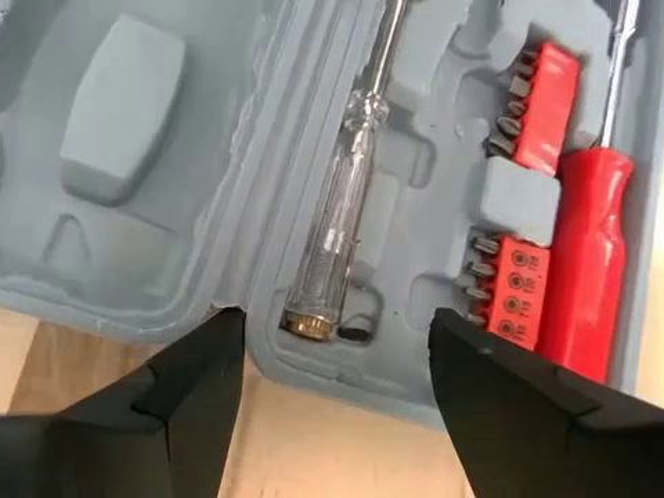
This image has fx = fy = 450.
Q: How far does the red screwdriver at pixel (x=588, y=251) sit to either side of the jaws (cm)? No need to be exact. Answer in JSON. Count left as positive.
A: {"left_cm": -8}
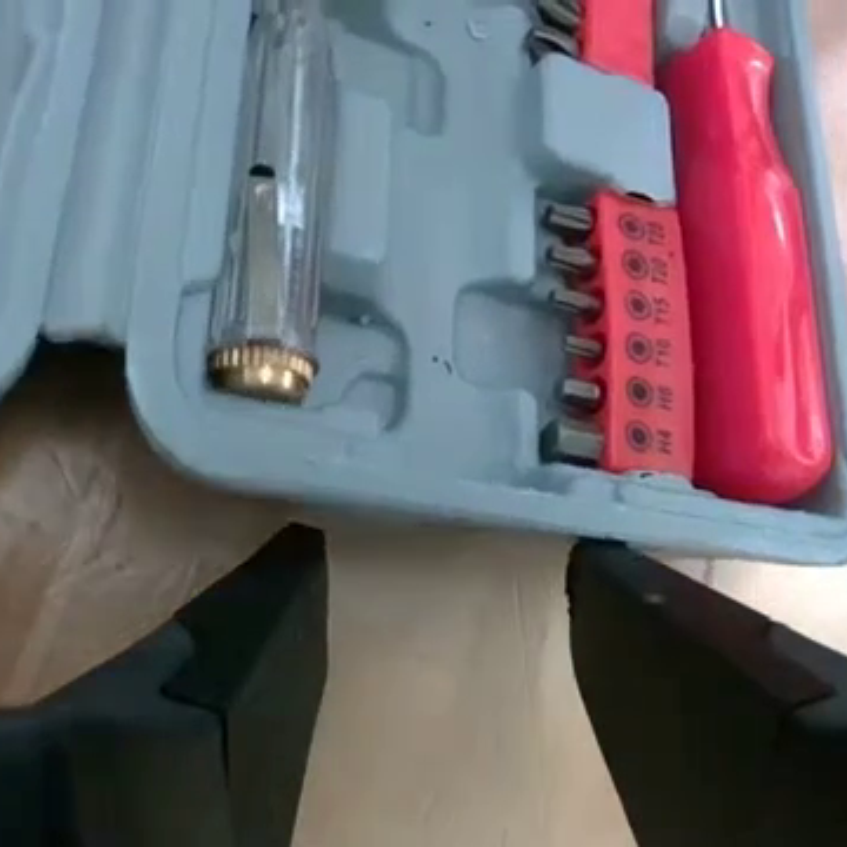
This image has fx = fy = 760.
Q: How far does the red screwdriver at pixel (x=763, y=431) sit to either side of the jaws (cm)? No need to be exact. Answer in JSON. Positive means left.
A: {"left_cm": -5}
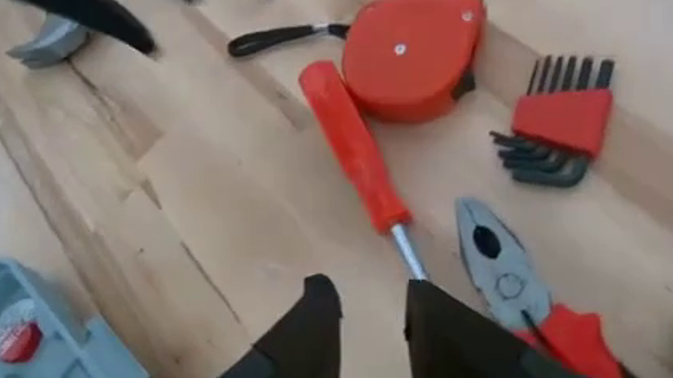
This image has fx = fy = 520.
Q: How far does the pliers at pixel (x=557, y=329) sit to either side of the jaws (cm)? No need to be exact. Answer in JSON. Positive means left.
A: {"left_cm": -7}
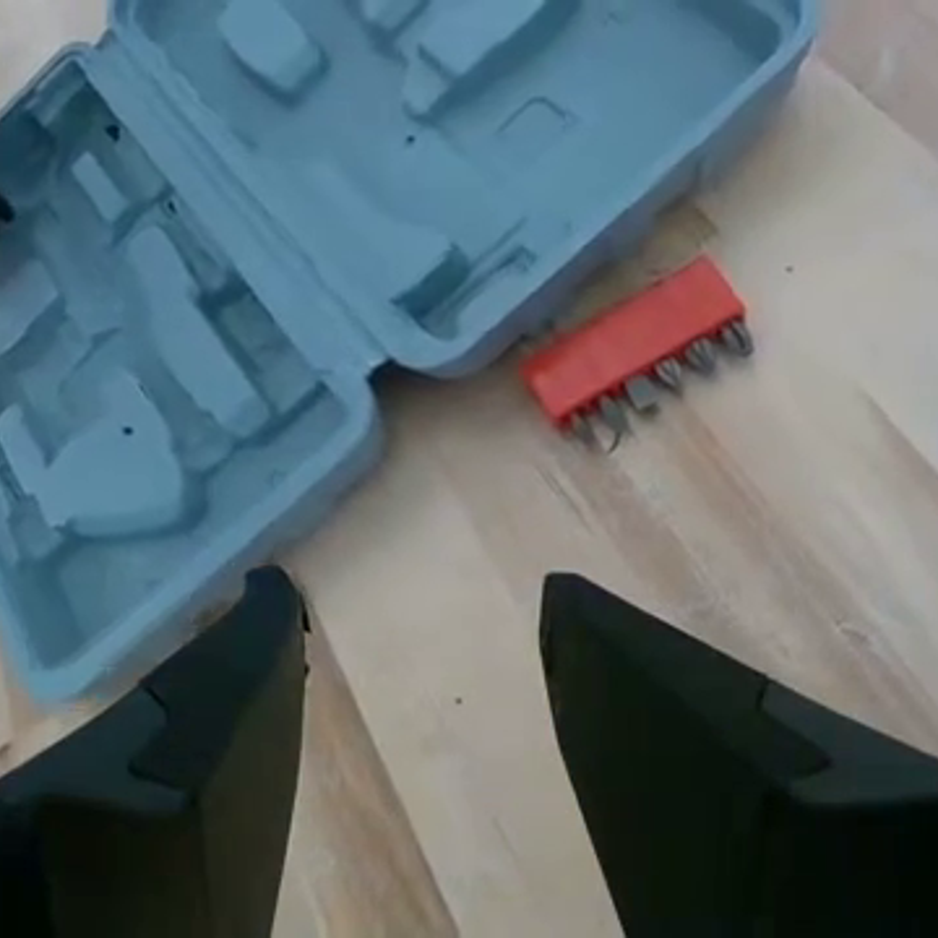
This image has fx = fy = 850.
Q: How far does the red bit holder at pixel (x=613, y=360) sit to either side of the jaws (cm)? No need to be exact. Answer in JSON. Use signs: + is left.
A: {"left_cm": -5}
